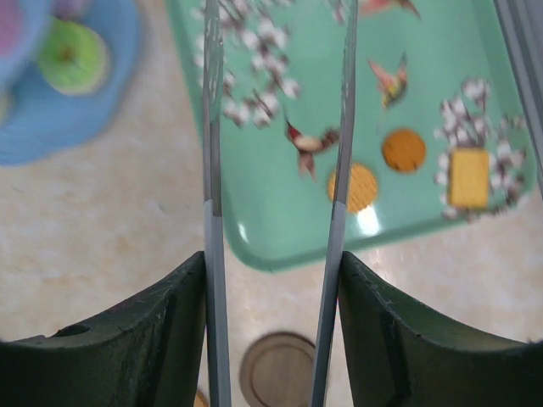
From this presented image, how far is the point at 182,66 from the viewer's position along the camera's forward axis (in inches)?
15.04

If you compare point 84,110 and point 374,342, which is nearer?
point 374,342

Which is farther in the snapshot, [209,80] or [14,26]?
[209,80]

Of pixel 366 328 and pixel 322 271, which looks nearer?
pixel 366 328

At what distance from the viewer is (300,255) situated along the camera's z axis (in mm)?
370

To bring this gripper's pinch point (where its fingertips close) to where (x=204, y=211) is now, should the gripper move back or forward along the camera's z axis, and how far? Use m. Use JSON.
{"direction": "forward", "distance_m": 0.229}

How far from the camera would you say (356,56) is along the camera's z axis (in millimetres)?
364

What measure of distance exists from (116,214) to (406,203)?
0.297 m

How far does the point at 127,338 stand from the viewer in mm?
66

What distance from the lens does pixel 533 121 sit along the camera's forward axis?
1.155 ft

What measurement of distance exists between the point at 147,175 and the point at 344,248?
216 mm

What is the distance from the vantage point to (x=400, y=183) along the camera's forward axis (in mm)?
362

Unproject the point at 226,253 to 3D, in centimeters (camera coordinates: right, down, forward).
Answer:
(-4.6, 5.2, 37.8)

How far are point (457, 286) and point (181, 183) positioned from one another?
29.9cm

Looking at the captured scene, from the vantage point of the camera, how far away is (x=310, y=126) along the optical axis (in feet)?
1.208

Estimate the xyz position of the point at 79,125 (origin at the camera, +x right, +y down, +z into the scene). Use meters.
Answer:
(-0.195, -0.079, 0.378)

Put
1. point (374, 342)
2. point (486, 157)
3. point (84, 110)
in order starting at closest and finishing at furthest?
point (374, 342), point (486, 157), point (84, 110)

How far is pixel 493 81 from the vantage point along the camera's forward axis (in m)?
0.355

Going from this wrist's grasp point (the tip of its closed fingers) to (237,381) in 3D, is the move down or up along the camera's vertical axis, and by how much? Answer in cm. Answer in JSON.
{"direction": "down", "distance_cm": 16.0}

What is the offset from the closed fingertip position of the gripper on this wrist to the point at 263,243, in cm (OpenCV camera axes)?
(-0.9, 1.9, 22.4)

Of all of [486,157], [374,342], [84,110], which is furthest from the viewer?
[84,110]

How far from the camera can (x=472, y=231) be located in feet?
1.184

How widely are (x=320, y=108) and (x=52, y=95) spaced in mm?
277

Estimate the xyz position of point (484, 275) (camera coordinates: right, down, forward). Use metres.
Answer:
(0.214, 0.073, 0.360)

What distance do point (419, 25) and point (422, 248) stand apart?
22.4cm

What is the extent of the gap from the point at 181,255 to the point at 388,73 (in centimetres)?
28.0

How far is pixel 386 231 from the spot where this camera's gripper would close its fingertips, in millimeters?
242
